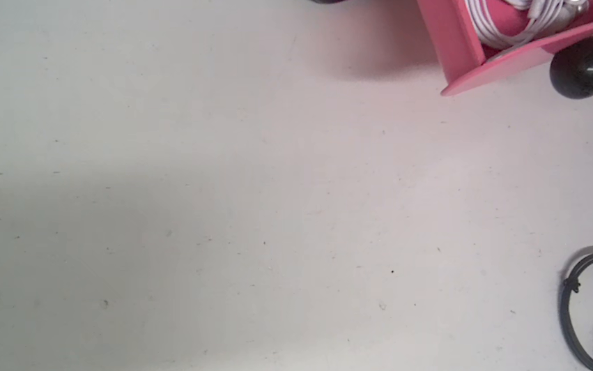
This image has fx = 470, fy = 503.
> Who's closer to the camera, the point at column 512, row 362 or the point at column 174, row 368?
the point at column 174, row 368
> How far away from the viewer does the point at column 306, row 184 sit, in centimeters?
28 centimetres
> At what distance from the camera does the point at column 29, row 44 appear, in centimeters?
25 centimetres
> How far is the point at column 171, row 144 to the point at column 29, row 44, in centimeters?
9 centimetres
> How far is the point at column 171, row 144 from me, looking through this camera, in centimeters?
26 centimetres
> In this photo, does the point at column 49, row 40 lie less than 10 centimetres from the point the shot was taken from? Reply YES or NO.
NO
